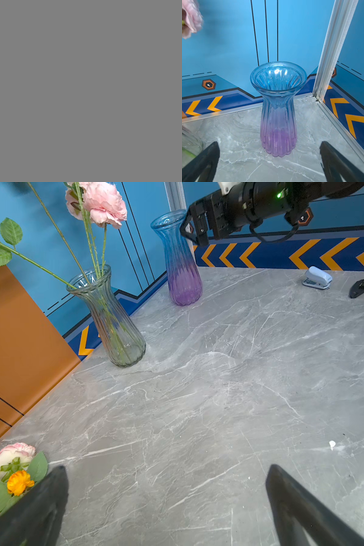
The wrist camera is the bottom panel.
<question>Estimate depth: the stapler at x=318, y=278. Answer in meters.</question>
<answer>0.528 meters</answer>
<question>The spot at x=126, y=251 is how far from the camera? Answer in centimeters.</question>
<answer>65.9 centimeters</answer>
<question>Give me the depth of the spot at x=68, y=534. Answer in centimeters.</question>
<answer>30.9 centimeters</answer>
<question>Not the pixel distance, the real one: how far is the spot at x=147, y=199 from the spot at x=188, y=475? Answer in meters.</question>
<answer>0.770 meters</answer>
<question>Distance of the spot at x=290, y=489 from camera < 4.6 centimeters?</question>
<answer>No</answer>
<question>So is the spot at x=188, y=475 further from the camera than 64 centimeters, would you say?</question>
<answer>No</answer>
